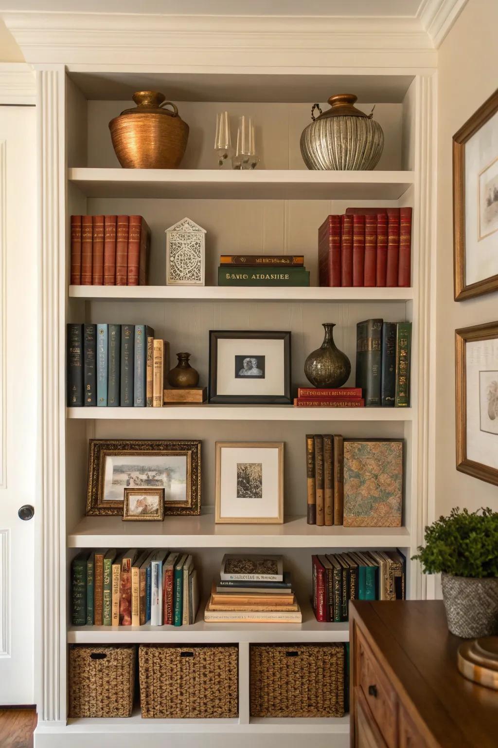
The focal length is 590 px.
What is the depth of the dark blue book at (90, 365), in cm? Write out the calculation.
Opposite edges: (90, 324), (90, 406)
True size: about 29.7 cm
Size in pixels = 406 - 324 = 82 px
Distance from the camera = focal length * true size / size in pixels = 590 * 29.7 / 82 = 213.7 cm
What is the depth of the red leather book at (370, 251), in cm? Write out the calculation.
Opposite edges: (371, 215), (369, 287)
True size: about 25.8 cm
Size in pixels = sqrt((371 - 369)^2 + (287 - 215)^2) = 72 px
Distance from the camera = focal length * true size / size in pixels = 590 * 25.8 / 72 = 211.4 cm
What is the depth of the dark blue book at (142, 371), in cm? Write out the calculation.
Opposite edges: (143, 325), (142, 406)
True size: about 29.4 cm
Size in pixels = sqrt((143 - 142)^2 + (406 - 325)^2) = 81 px
Distance from the camera = focal length * true size / size in pixels = 590 * 29.4 / 81 = 214.1 cm
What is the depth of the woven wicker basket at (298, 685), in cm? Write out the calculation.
Opposite edges: (249, 680), (346, 680)
True size: about 34.4 cm
Size in pixels = 346 - 249 = 97 px
Distance from the camera = focal length * true size / size in pixels = 590 * 34.4 / 97 = 209.2 cm
